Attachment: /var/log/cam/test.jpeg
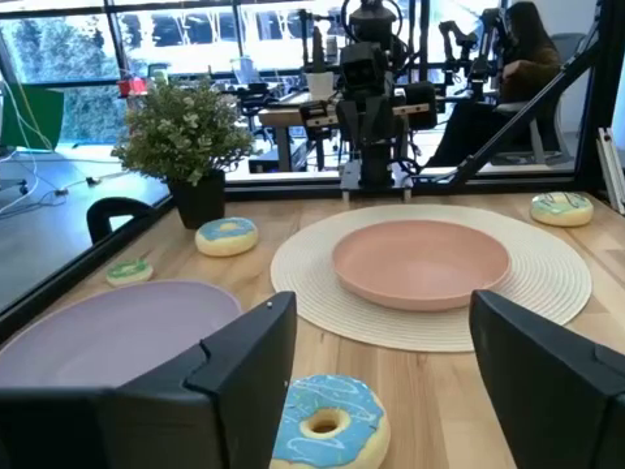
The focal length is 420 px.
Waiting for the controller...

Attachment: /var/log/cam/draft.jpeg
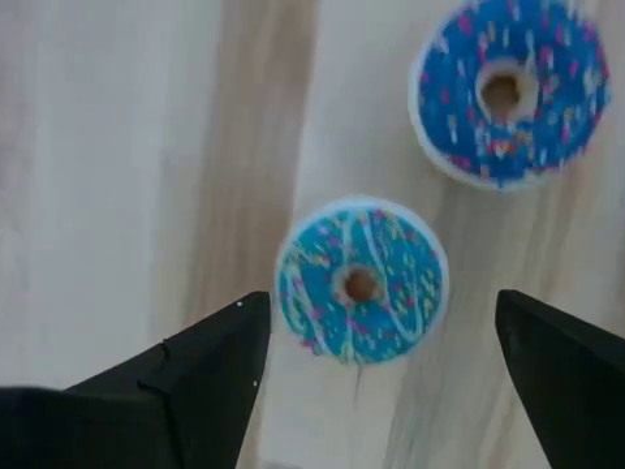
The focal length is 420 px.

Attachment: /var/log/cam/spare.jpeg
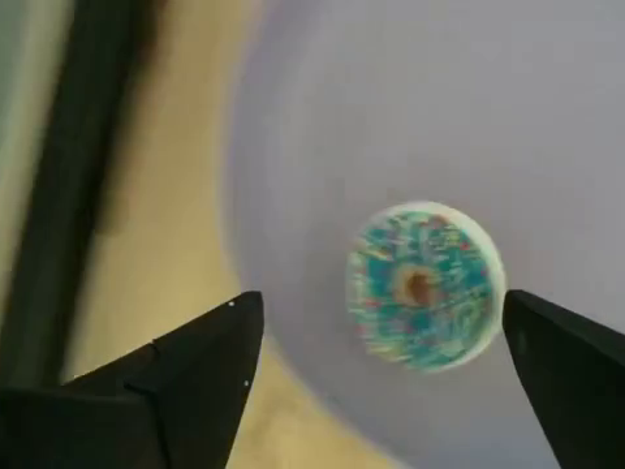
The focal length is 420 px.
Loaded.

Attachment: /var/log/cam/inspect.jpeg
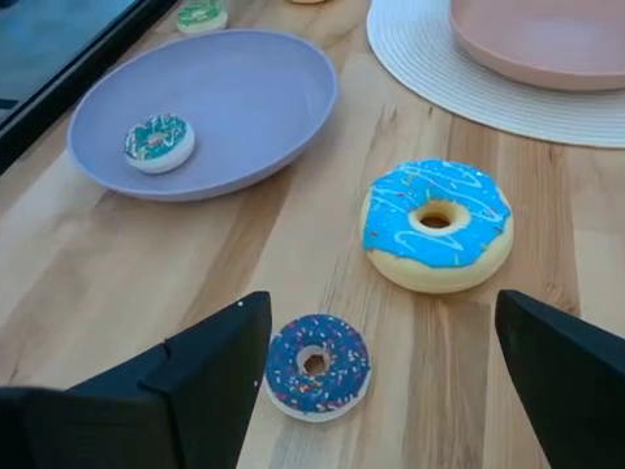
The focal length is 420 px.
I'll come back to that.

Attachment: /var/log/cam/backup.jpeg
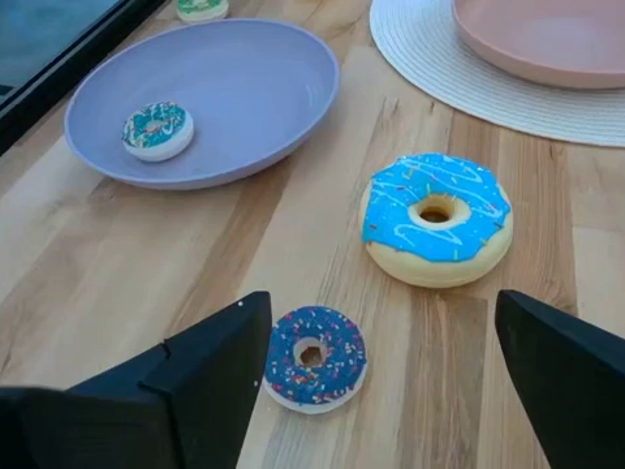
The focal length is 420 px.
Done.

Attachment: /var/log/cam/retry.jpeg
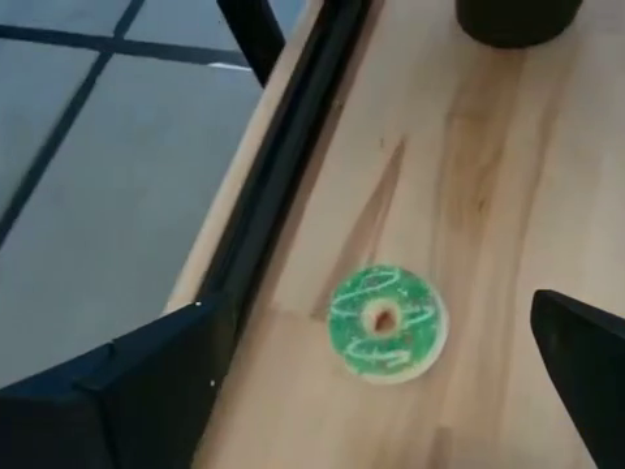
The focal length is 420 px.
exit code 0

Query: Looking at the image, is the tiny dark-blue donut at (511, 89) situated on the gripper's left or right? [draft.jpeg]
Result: Right
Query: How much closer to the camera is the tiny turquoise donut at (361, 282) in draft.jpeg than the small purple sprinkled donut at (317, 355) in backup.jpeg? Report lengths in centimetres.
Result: 9.2 centimetres
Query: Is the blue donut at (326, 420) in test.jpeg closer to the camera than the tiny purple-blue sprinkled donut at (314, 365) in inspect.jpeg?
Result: No
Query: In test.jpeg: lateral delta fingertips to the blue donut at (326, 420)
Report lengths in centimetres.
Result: Left 2.4 centimetres
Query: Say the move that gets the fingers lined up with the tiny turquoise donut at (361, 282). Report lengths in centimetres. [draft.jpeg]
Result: Left 0.7 centimetres, up 1.1 centimetres
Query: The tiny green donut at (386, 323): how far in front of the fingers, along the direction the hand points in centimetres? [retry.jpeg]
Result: Around 4.1 centimetres
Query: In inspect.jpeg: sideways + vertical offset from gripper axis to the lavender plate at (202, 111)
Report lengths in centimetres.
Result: Left 12.2 centimetres, up 3.8 centimetres
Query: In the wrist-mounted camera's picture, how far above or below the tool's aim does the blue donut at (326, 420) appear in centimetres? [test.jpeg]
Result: Down 14.1 centimetres
